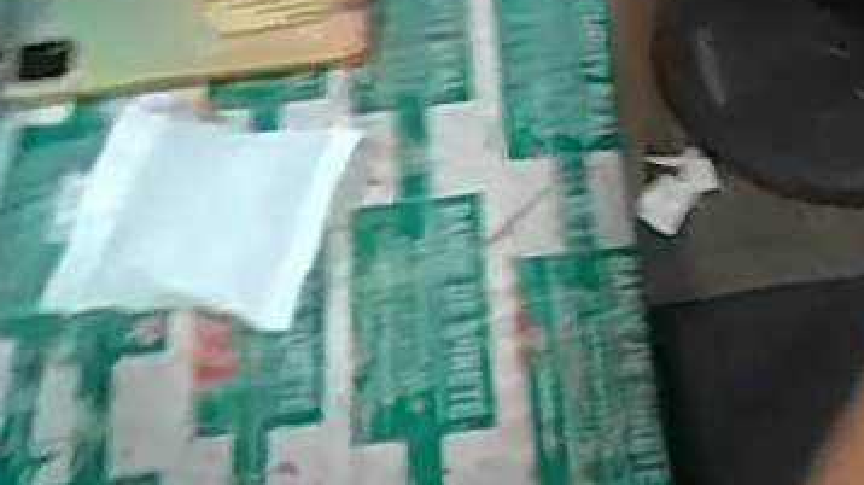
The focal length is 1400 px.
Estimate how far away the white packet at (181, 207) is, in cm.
58.3
